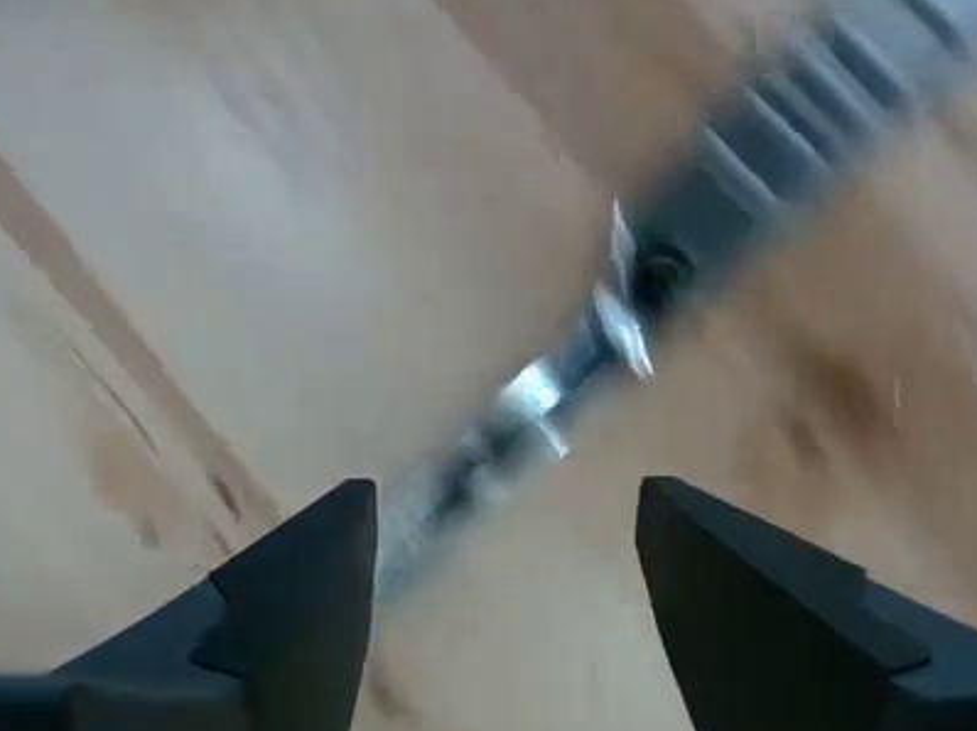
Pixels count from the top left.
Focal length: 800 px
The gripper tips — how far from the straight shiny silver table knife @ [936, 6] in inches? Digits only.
4.1

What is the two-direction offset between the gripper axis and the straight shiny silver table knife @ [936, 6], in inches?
2.7 right; 2.7 up

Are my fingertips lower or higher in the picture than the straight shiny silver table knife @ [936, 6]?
lower

